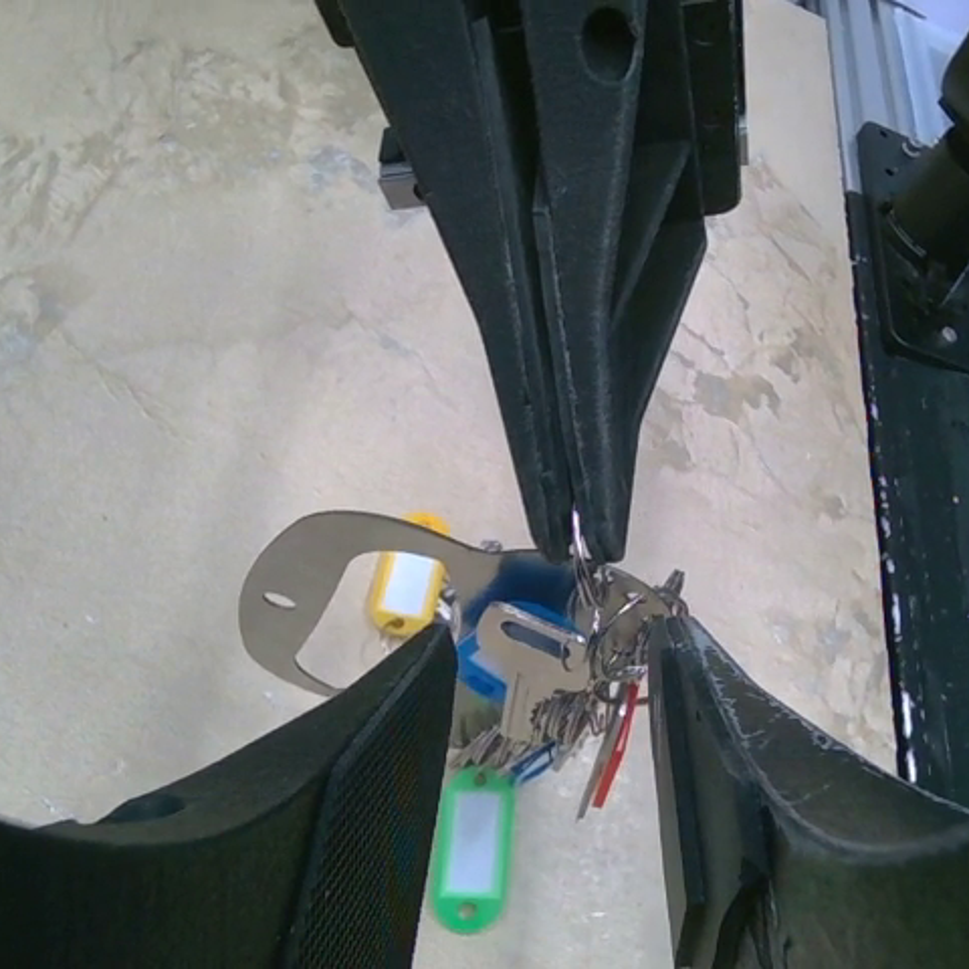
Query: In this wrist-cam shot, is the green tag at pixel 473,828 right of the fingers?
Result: no
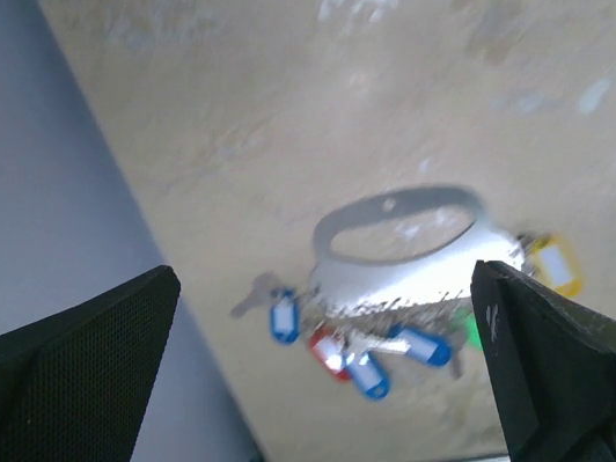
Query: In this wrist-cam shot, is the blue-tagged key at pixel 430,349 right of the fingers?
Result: yes
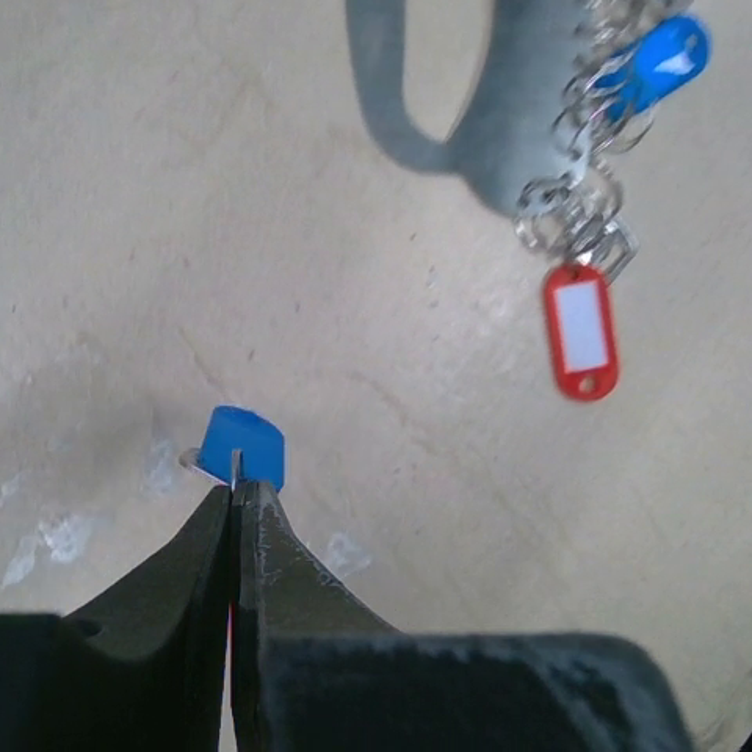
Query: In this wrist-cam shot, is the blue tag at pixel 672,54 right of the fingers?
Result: yes
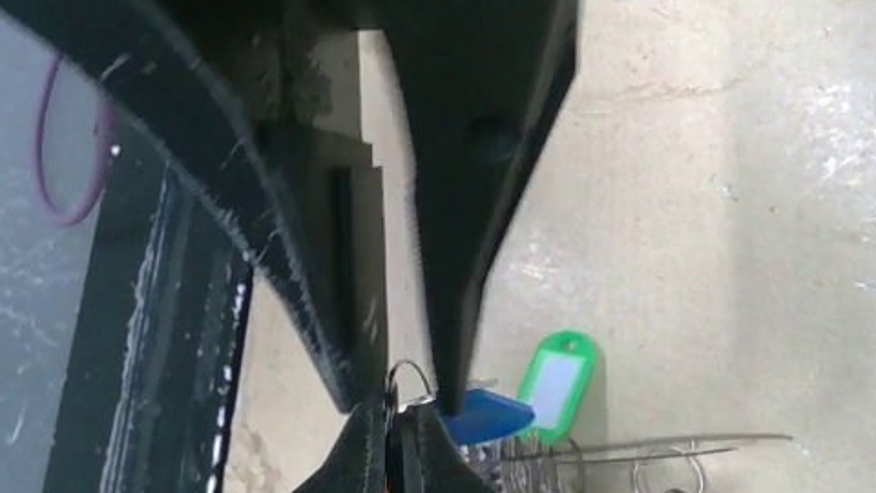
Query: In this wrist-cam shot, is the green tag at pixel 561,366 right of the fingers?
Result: yes
